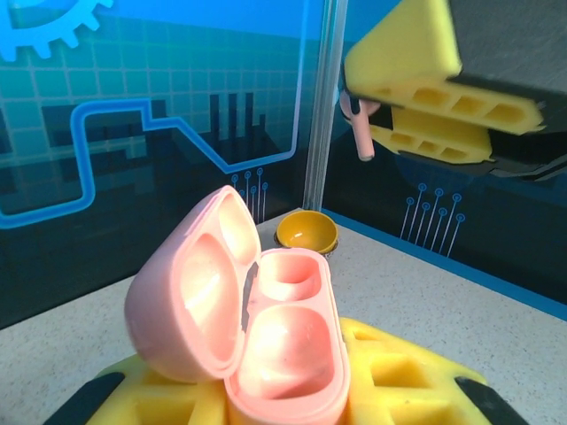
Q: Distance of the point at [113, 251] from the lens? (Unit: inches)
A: Maybe 22.3 inches.
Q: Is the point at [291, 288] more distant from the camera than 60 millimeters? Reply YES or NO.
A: YES
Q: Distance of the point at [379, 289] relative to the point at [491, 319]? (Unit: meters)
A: My estimate is 0.183 meters.
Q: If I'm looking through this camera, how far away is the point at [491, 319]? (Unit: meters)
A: The camera is 0.565 meters from the point at [491, 319].
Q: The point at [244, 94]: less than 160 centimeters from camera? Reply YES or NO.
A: YES
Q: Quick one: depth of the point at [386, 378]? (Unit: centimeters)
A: Its depth is about 6.7 centimeters.
